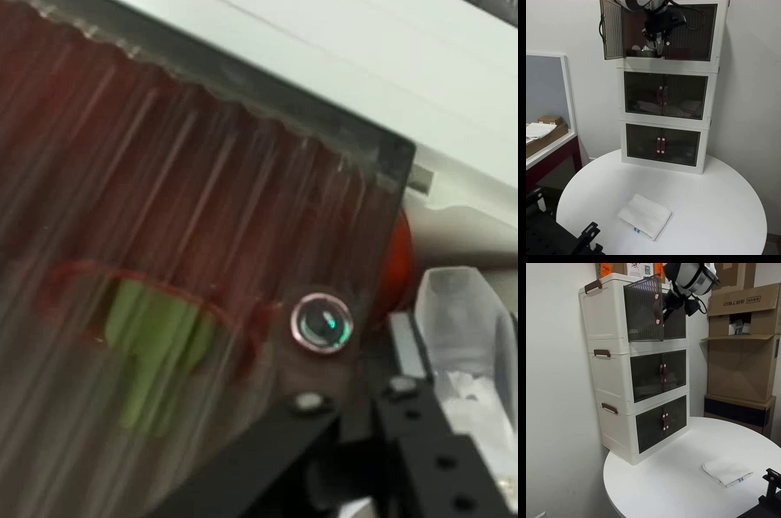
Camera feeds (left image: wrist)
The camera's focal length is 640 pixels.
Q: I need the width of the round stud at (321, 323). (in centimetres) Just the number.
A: 1.5
